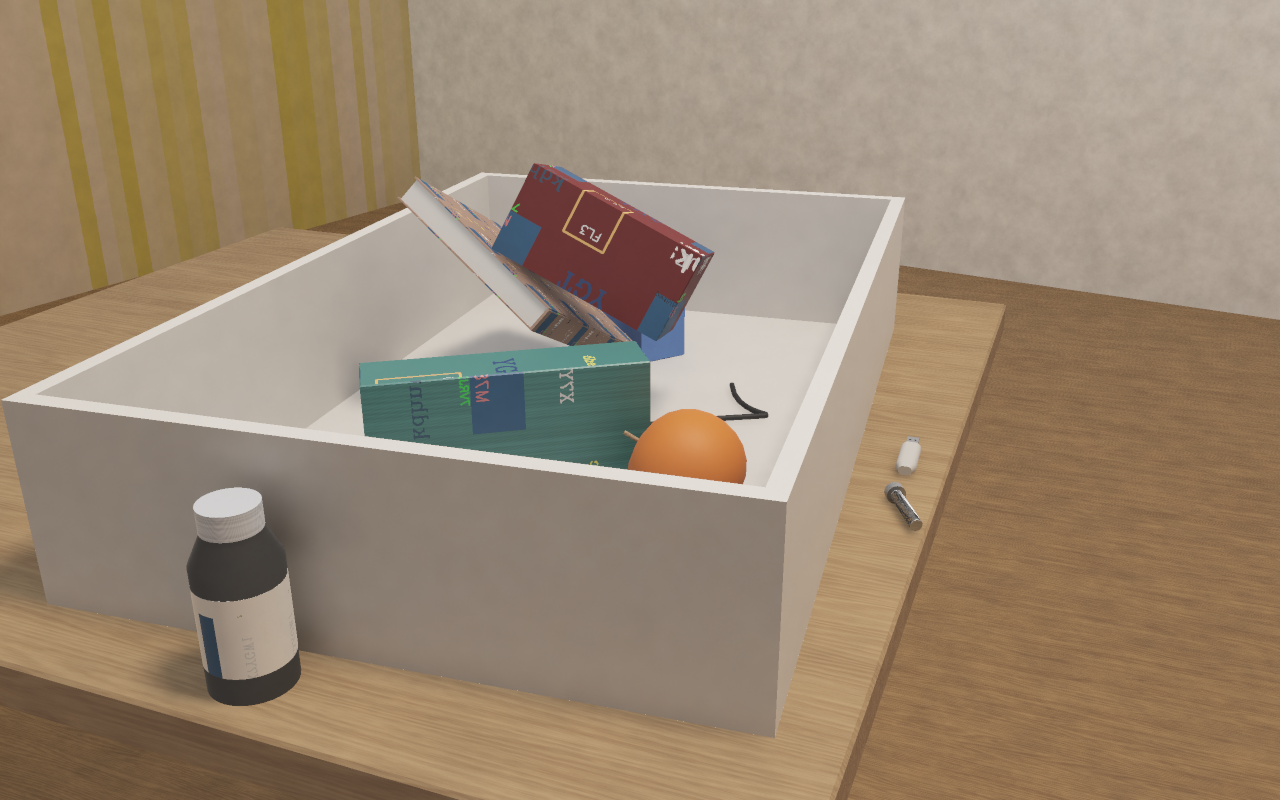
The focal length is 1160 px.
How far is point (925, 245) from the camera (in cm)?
365.3
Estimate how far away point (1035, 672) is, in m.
1.701
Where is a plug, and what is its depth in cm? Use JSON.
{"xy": [908, 456], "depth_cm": 78.2}
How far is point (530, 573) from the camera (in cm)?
53.3
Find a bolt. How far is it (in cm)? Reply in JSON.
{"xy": [902, 504], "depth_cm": 72.0}
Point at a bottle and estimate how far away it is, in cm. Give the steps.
Pixel: (242, 600)
Opposite edges: (224, 489), (258, 703)
Apparent span = sqrt((258 - 224)^2 + (703 - 489)^2) = 217 px
Physical span ≈ 10.3 cm
Depth = focal length * physical span / apparent span = 1160 * 10.3 / 217 = 55.1 cm
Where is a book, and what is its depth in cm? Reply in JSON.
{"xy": [507, 274], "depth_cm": 77.5}
